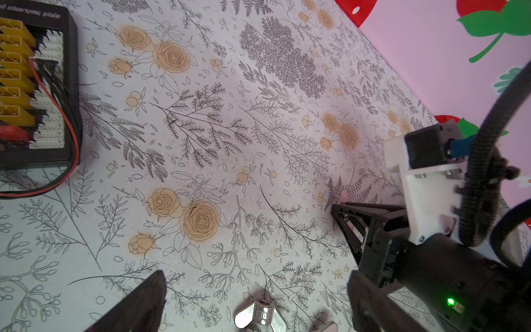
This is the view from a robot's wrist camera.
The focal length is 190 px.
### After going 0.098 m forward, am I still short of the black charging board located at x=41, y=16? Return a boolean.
true

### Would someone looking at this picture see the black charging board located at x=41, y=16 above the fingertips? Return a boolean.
true

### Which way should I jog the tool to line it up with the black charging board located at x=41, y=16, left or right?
left

